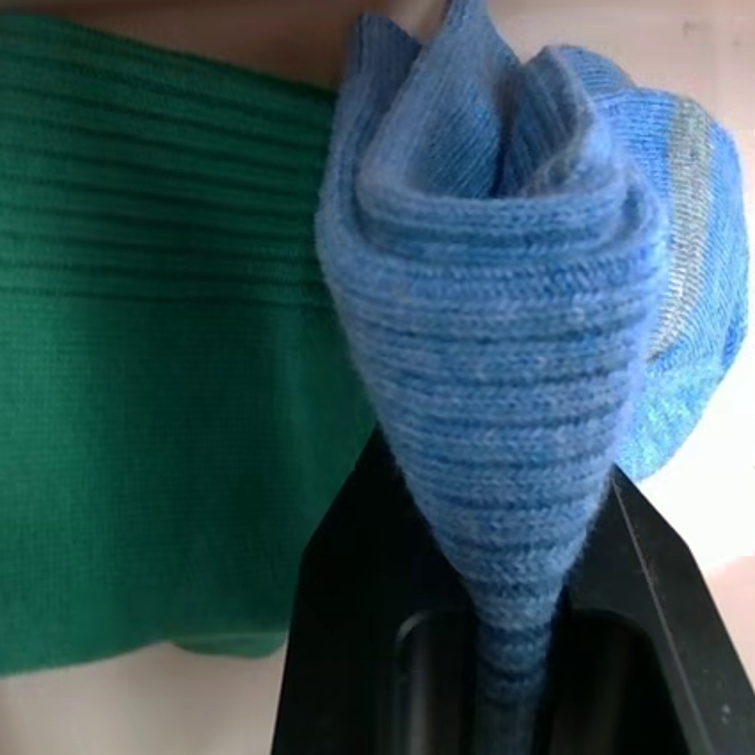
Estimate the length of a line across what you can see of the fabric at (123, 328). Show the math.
Actual size ~ 8.1 cm
Edge pixels: (109, 655), (136, 44)
Size in the image = sqrt((136 - 109)**2 + (655 - 44)**2) = 612 px
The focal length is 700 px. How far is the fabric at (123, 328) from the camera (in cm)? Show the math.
Depth = focal length * actual size / size in the image = 700 * 8.1 / 612 = 9.3 cm
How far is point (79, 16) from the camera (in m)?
0.087
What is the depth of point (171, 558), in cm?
9.5
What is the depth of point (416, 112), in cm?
7.2
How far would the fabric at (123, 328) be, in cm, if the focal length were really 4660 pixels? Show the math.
Depth = focal length * actual size / size in the image = 4660 * 8.1 / 612 = 61.7 cm
